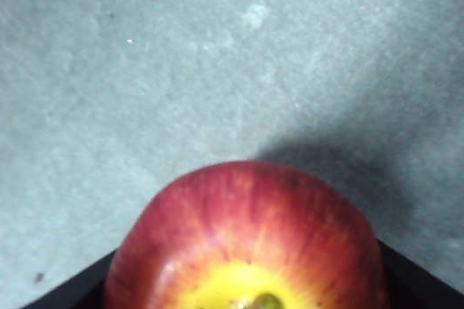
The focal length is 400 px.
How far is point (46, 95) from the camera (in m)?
0.164
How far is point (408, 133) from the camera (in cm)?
14.0
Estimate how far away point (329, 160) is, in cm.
14.4
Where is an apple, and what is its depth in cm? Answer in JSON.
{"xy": [247, 268], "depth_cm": 7.7}
